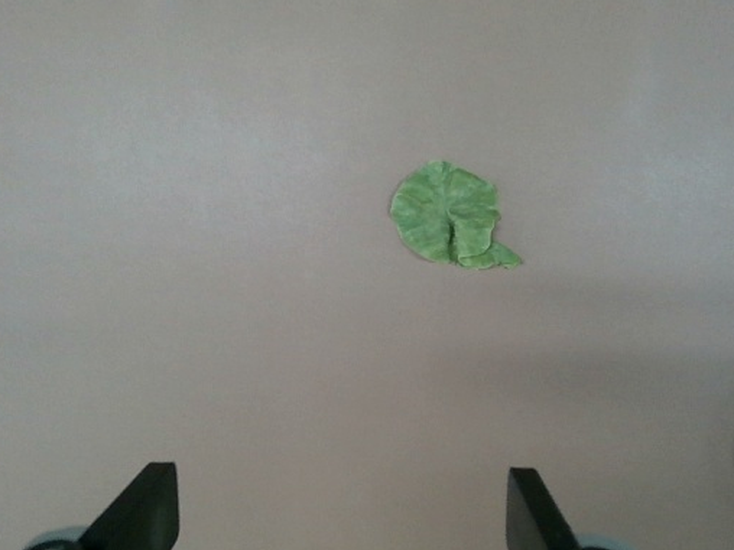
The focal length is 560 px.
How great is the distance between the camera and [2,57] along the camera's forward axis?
615 millimetres

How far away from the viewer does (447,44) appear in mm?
590

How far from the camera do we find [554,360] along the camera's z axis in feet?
2.014

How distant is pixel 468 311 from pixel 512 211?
0.386ft

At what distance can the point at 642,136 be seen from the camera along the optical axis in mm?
588

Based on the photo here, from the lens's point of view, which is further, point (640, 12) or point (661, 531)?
point (661, 531)

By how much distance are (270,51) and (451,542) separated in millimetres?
585

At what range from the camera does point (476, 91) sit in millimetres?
593

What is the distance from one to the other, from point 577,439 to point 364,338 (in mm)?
265

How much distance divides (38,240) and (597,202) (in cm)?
61.8

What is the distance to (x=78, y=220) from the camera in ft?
2.057

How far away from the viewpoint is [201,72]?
60.6cm

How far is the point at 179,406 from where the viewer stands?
0.641 m

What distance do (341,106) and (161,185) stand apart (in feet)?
0.708

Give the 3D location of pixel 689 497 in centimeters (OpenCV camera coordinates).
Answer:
(36.8, 25.3, 62.0)

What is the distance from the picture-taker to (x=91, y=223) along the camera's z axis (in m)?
0.626

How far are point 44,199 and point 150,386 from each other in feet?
0.784

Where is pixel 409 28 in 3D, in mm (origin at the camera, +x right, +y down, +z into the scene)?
(45, -260, 590)

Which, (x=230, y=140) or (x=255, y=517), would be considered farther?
(x=255, y=517)

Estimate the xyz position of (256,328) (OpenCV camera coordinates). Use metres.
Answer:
(-0.123, 0.060, 0.628)
